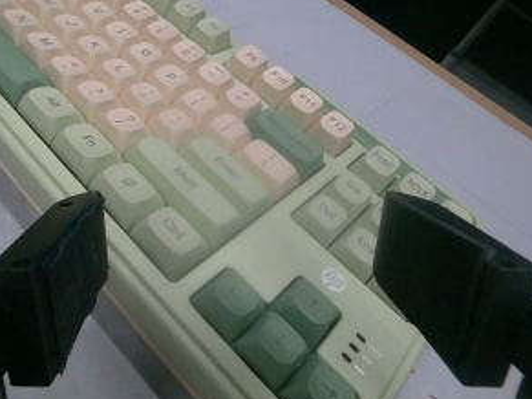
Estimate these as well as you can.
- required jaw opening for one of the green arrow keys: 0.017 m
